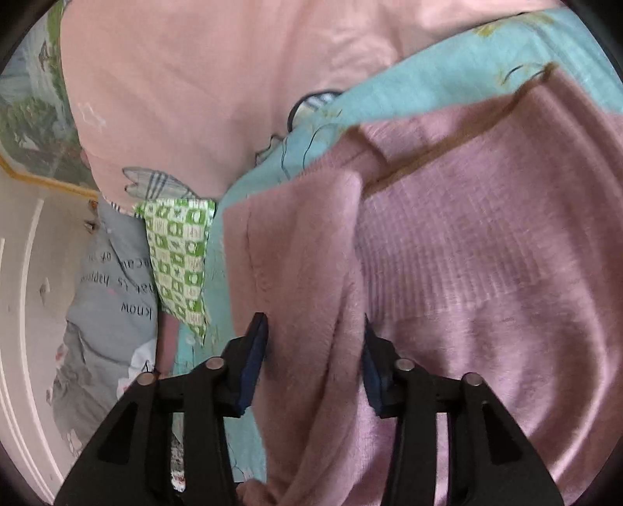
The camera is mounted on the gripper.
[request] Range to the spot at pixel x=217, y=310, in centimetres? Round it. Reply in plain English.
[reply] Seen from the camera, the spot at pixel x=217, y=310 lies at a depth of 40 cm.
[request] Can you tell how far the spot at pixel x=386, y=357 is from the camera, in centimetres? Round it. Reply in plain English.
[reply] From the viewpoint of this photo, the spot at pixel x=386, y=357 is 8 cm away.
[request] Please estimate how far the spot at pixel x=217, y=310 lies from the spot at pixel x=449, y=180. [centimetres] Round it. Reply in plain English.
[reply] The real-world distance between the spot at pixel x=217, y=310 and the spot at pixel x=449, y=180 is approximately 41 cm.
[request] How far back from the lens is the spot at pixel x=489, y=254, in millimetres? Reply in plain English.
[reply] In camera coordinates, the spot at pixel x=489, y=254 has a depth of 80 mm.
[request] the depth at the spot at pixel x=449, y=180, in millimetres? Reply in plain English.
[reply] From the viewpoint of this photo, the spot at pixel x=449, y=180 is 96 mm away.
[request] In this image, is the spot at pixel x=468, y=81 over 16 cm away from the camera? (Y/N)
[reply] N.
